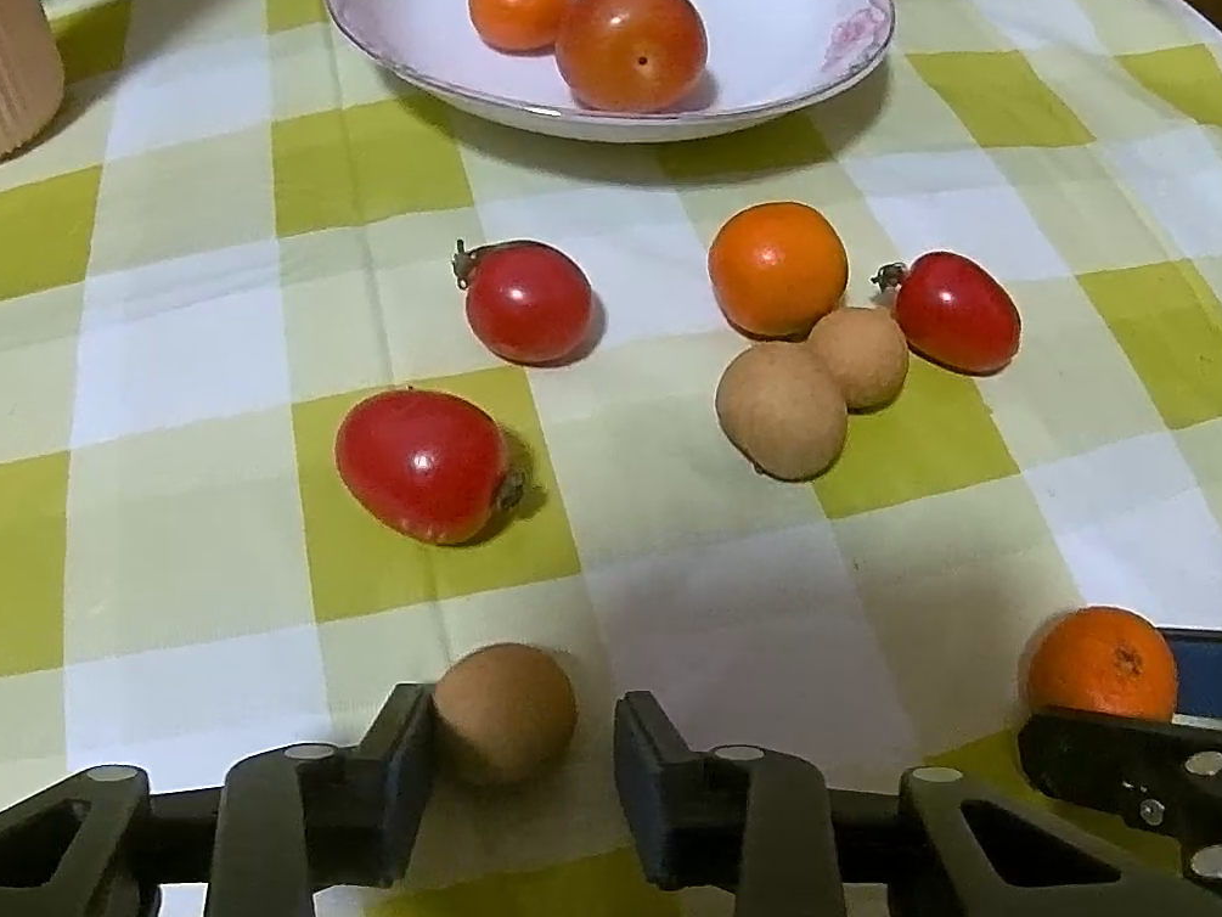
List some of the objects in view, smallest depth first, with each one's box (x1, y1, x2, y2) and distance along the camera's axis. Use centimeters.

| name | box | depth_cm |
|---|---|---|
| brown round fruit | [433, 643, 578, 787] | 14.8 |
| red tomato | [334, 389, 523, 545] | 17.3 |
| brown round fruit | [716, 342, 846, 482] | 18.6 |
| brown round fruit | [805, 308, 911, 411] | 19.5 |
| red tomato | [452, 241, 593, 365] | 20.1 |
| red tomato | [875, 251, 1021, 375] | 20.3 |

